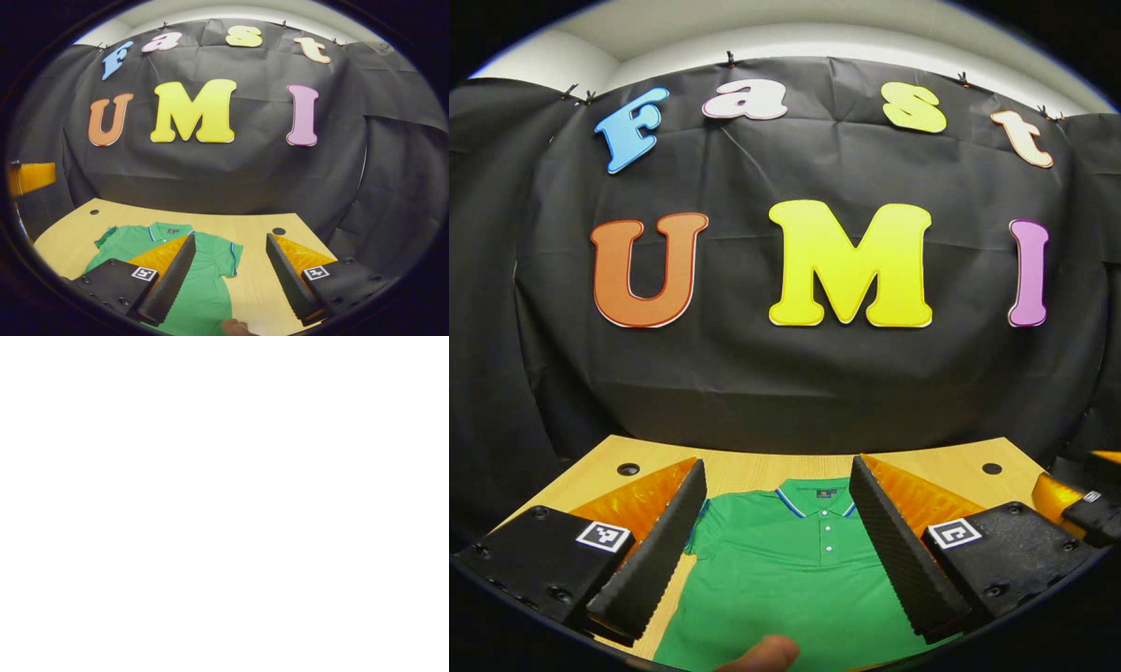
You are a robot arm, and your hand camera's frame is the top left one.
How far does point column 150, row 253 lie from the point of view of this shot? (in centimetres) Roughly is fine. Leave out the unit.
9
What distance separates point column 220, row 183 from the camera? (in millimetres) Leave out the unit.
623
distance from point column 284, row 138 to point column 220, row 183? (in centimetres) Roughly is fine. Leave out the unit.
35
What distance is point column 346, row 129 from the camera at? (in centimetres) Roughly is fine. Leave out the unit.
56
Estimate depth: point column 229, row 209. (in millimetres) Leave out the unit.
669
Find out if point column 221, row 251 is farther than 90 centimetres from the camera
No
